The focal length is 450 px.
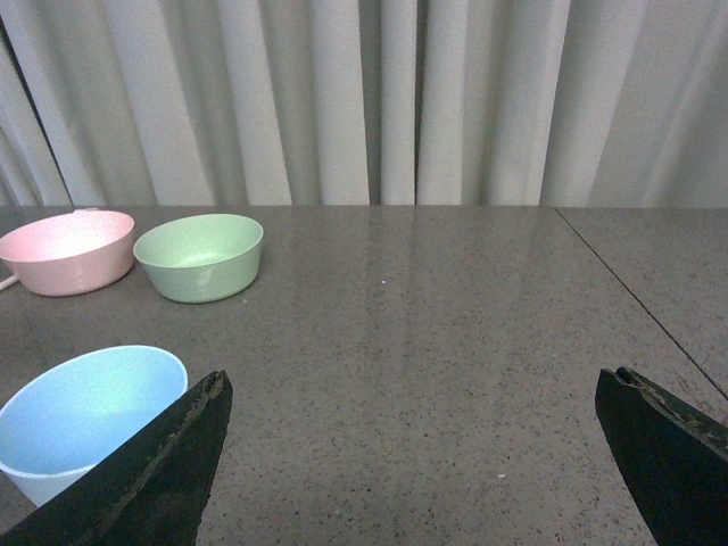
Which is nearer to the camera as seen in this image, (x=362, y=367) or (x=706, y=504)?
(x=706, y=504)

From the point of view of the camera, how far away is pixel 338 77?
542 mm

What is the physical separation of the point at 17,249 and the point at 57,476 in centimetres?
37.5

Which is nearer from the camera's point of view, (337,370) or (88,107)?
(337,370)

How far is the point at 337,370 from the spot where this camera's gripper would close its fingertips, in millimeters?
242

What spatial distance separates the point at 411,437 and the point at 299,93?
46.2 centimetres

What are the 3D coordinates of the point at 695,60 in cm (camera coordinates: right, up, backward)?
(40.7, 26.8, -55.2)

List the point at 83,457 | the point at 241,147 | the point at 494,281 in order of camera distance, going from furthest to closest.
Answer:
1. the point at 241,147
2. the point at 494,281
3. the point at 83,457

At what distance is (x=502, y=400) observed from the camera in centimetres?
30.6

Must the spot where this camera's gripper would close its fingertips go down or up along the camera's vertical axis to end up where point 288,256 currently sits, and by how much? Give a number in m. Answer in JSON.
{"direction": "up", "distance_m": 0.046}

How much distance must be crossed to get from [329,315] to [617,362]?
0.758ft

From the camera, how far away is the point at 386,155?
59.5cm

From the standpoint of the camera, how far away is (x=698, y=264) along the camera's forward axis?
47.6 cm

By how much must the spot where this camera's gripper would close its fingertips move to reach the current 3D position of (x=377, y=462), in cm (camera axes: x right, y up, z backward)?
(-0.1, -8.6, -16.5)

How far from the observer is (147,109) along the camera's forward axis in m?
0.574

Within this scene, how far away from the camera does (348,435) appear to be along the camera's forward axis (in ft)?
0.928

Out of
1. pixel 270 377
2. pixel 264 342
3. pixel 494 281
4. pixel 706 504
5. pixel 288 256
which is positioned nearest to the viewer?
pixel 706 504

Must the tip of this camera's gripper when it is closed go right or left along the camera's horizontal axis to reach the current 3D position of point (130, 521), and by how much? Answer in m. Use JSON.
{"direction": "left", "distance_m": 0.041}

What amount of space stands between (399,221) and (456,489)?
380 mm

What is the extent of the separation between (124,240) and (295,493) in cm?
31.6

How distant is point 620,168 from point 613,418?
0.638 metres

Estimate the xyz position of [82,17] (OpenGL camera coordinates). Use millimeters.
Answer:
(-334, 309, -531)

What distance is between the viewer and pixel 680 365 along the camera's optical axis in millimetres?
337

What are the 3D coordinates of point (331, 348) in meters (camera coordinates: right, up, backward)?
(-0.026, -0.055, -0.357)

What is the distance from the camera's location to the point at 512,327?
38.0 cm

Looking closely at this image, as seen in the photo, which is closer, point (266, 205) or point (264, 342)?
point (264, 342)

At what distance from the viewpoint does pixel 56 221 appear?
0.477 m
